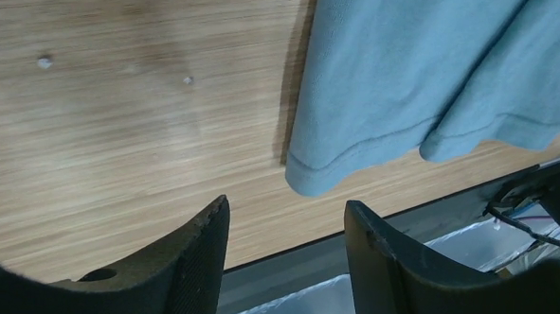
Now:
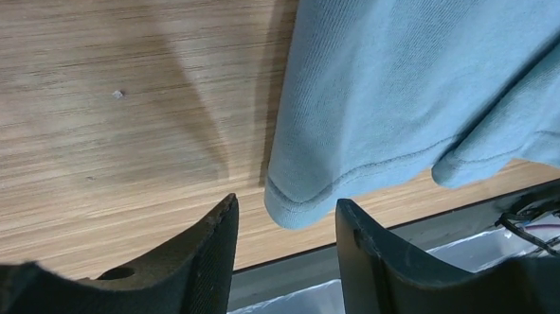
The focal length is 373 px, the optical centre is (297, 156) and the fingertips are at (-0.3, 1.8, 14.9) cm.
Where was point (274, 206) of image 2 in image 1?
[296, 177]
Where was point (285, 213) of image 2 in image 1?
[305, 181]
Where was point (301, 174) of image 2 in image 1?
[317, 145]
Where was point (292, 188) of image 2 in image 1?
[311, 157]
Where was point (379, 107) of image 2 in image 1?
[373, 88]
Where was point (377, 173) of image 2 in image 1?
[375, 148]
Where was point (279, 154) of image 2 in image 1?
[300, 129]
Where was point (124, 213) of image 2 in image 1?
[174, 190]
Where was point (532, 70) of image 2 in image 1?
[487, 56]
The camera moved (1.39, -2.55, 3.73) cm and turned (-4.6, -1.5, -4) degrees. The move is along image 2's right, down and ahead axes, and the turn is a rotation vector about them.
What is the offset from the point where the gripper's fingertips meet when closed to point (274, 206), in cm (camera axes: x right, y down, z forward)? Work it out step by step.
Same point in image 1: (296, 177)
Lens distortion: small
Corrected for the turn = (296, 177) rotated by (4.6, 1.5, 4) degrees = (305, 147)
Parallax in y = 147 - 206 = -59 px
Pixels from centre = 147 - 156 = -9 px
Depth = (focal length × move down - pixels from centre × move ahead) / parallax = (373 × (-2.55) - (-9) × 3.73) / (-59) = (-951.15 - (-33.57)) / (-59) = -917.58 / (-59) = 15.6 cm
Right of the camera = (x - centre x) × depth / focal length = (274 - 297) × 15.6 / 373 = -1.0 cm
Down from the camera = (y - centre y) × depth / focal length = (206 - 156) × 15.6 / 373 = 2.1 cm
From the fingertips = (right, down, depth) - fingertips = (-1.0, 2.1, 15.6) - (-0.3, 1.8, 14.9) = (-0.7, 0.3, 0.7) cm
Between the fingers? yes
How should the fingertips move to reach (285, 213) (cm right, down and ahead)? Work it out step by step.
Same point in image 1: (305, 181)
Lens distortion: small
Corrected for the turn = (305, 181) rotated by (4.6, 1.5, 4) degrees = (314, 152)
Parallax in y = 152 - 213 = -61 px
Pixels from centre = 152 - 156 = -4 px
Depth = (focal length × move down - pixels from centre × move ahead) / parallax = (373 × (-2.55) - (-4) × 3.73) / (-61) = (-951.15 - (-14.92)) / (-61) = -936.23 / (-61) = 15.3 cm
Right of the camera = (x - centre x) × depth / focal length = (285 - 297) × 15.3 / 373 = -0.5 cm
Down from the camera = (y - centre y) × depth / focal length = (213 - 156) × 15.3 / 373 = 2.3 cm
From the fingertips = (right, down, depth) - fingertips = (-0.5, 2.3, 15.3) - (-0.3, 1.8, 14.9) = (-0.2, 0.5, 0.4) cm
Between the fingers? yes
